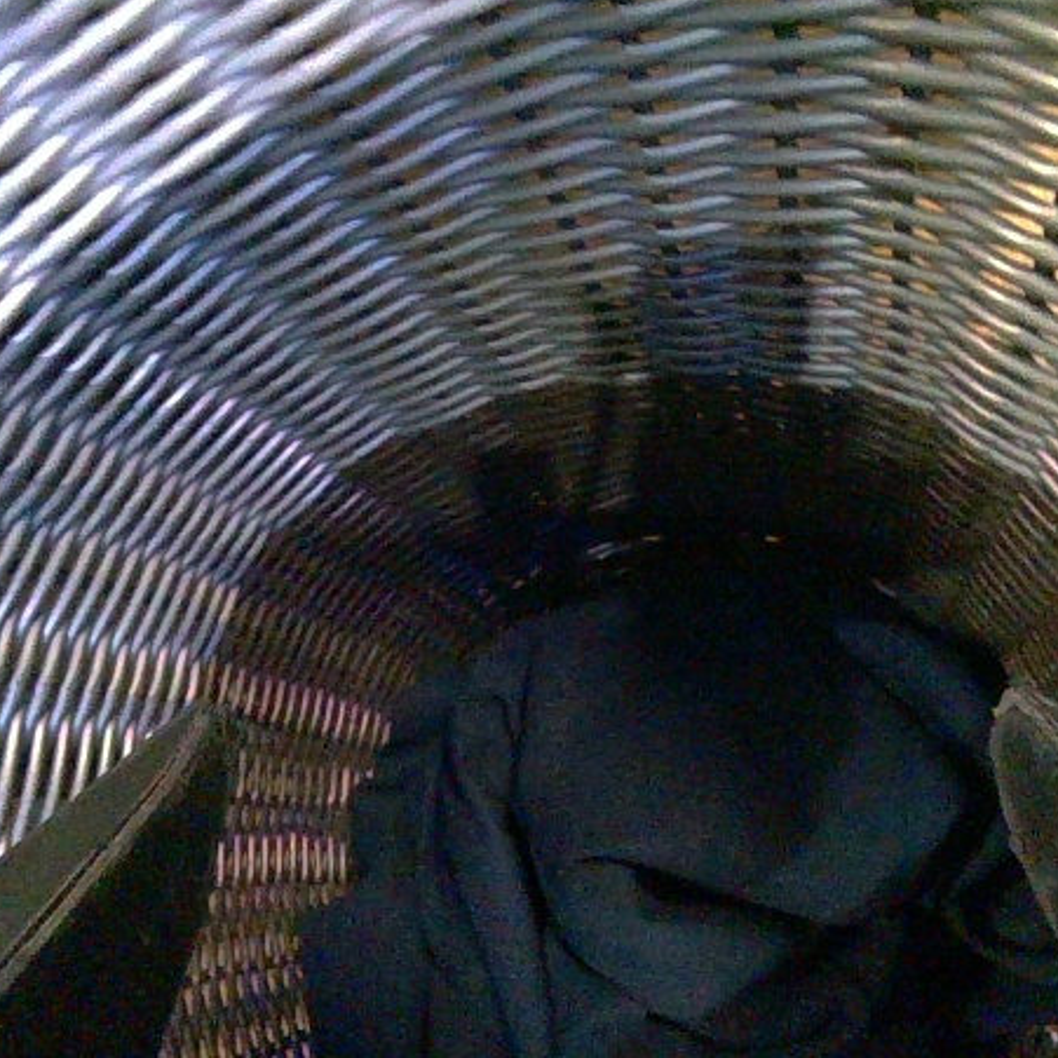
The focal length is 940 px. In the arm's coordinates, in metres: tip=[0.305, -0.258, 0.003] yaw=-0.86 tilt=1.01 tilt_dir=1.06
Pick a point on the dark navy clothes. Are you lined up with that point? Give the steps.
Dark navy clothes: pixel (674, 848)
Spot straight below the gripper: (889, 840)
Error right in the image ≈ -0.060 m
Error up in the image ≈ -0.004 m
Image right, in the arm's axes = (cos(yaw), sin(yaw)) = (cos(-0.86), sin(-0.86)) = (0.652, -0.758)
Image up, in the arm's axes = (-sin(yaw), cos(yaw)) = (0.758, 0.652)
Move = error right × image right + error up × image up = -0.060 × (0.652, -0.758) + (-0.004) × (0.758, 0.652) = (-0.042, 0.043) m
New position = tip + move = (0.305, -0.258) + (-0.042, 0.043) = (0.263, -0.215) m
Length of the move = √((-0.042)² + 0.043²) = 0.060 m
Lined up (within 0.02 m)? 0.060 ≥ 0.02, so no
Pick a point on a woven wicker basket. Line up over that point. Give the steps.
Woven wicker basket: pixel (231, 355)
Spot straight below the gripper: (889, 840)
Error right in the image ≈ -0.144 m
Error up in the image ≈ 0.127 m
Image right, in the arm's axes = (cos(yaw), sin(yaw)) = (cos(-0.86), sin(-0.86)) = (0.652, -0.758)
Image up, in the arm's axes = (-sin(yaw), cos(yaw)) = (0.758, 0.652)
Move = error right × image right + error up × image up = -0.144 × (0.652, -0.758) + 0.127 × (0.758, 0.652) = (0.002, 0.192) m
New position = tip + move = (0.305, -0.258) + (0.002, 0.192) = (0.307, -0.066) m
Length of the move = √(0.002² + 0.192²) = 0.192 m
Lined up already (within 0.02 m)? 0.192 ≥ 0.02, so no
